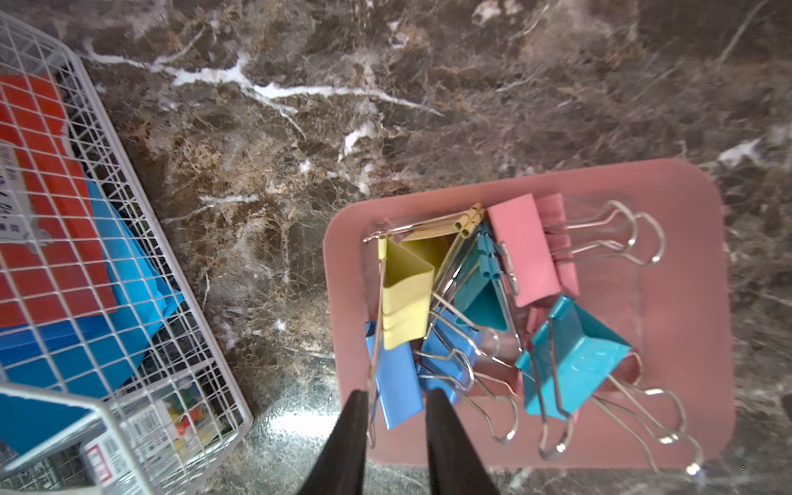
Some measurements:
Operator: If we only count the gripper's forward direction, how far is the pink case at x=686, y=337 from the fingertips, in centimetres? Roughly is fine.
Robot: The pink case at x=686, y=337 is 6 cm ahead.
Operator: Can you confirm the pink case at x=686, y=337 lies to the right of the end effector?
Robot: Yes
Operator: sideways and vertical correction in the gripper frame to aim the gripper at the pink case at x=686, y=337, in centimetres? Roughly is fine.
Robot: Go 17 cm right and 3 cm down.
